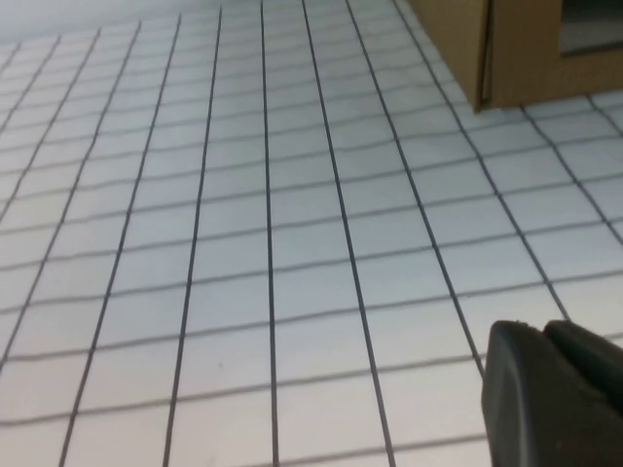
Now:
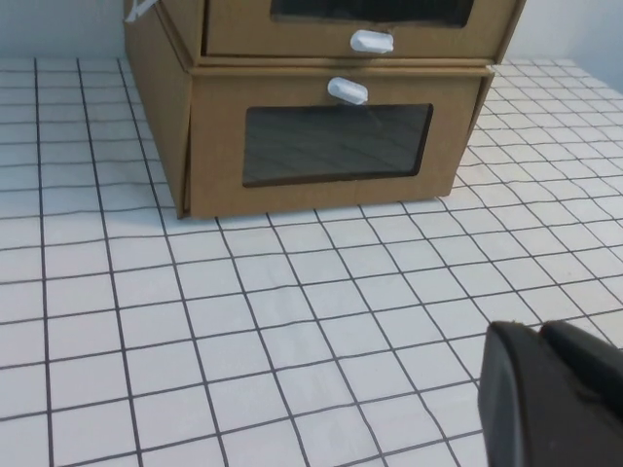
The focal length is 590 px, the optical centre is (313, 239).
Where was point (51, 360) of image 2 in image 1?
[355, 257]
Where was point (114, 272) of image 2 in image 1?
[410, 170]
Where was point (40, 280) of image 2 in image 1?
[333, 182]
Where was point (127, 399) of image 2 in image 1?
[449, 297]
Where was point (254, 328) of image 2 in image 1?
[598, 219]
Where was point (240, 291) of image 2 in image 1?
[571, 181]
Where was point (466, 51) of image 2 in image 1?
out of view
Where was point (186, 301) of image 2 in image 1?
[502, 195]
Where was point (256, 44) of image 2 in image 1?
out of view
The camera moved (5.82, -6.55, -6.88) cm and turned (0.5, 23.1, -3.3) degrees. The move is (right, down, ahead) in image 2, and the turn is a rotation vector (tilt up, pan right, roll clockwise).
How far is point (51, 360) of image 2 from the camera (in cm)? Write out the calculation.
Match in image 1: (355, 257)
Lens distortion: small
Corrected for the turn = (355, 257) rotated by (-0.5, -23.1, 3.3) degrees = (108, 259)
Disparity in y = 259 - 360 = -101 px
Pixels from centre = 259 - 239 = 20 px
Depth = (focal length * move down - pixels from centre * move ahead) / disparity = (590 * (-6.55) - 20 * (-6.88)) / (-101) = (-3864.5 - (-137.6)) / (-101) = -3726.9 / (-101) = 36.9 cm
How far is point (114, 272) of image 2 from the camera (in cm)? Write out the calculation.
Match in image 1: (410, 170)
Lens distortion: small
Corrected for the turn = (410, 170) rotated by (-0.5, -23.1, 3.3) degrees = (172, 173)
Disparity in y = 173 - 272 = -99 px
Pixels from centre = 173 - 239 = -66 px
Depth = (focal length * move down - pixels from centre * move ahead) / disparity = (590 * (-6.55) - (-66) * (-6.88)) / (-99) = (-3864.5 - 454.08) / (-99) = -4318.58 / (-99) = 43.6 cm
